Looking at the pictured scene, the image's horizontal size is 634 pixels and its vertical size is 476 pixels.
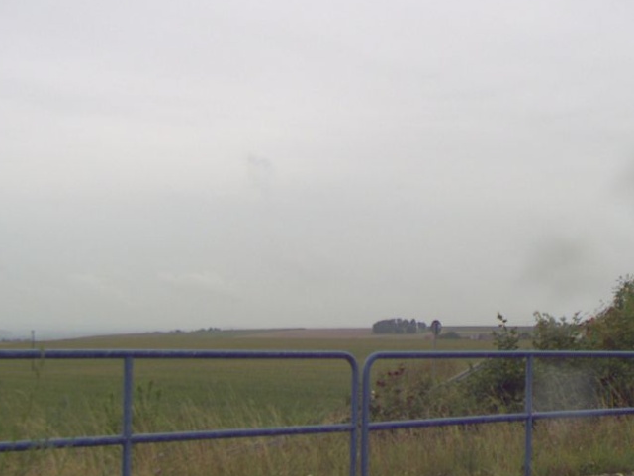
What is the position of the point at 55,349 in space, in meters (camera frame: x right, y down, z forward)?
(-1.68, 0.70, 6.40)

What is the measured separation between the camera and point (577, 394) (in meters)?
16.9

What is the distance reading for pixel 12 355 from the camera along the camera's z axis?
6256mm

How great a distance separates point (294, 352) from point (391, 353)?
0.98 m

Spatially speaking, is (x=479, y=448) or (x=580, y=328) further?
(x=580, y=328)

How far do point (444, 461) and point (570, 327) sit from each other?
9.50 m

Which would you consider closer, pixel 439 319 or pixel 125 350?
pixel 125 350

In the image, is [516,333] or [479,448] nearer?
[479,448]

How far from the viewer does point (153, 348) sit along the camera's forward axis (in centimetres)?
683

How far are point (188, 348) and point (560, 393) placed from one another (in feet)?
36.2

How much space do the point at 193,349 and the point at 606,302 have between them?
15.9m

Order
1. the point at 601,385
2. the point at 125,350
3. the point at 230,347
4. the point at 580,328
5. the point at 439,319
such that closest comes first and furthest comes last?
the point at 125,350
the point at 230,347
the point at 601,385
the point at 580,328
the point at 439,319

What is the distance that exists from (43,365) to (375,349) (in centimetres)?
296

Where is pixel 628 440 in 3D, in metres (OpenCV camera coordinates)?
(3.34, 2.08, 10.19)

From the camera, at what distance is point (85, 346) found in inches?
257

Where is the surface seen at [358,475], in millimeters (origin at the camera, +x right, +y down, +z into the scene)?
(340, 1859, 7850)

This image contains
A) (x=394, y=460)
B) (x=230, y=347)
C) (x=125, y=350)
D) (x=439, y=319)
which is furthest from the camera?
(x=439, y=319)

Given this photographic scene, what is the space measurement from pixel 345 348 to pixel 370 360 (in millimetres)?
298

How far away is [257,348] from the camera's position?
24.0ft

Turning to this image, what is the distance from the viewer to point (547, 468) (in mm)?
8825

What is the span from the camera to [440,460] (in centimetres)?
884

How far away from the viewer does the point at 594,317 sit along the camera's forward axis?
2083cm

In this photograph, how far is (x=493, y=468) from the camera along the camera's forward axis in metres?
9.22
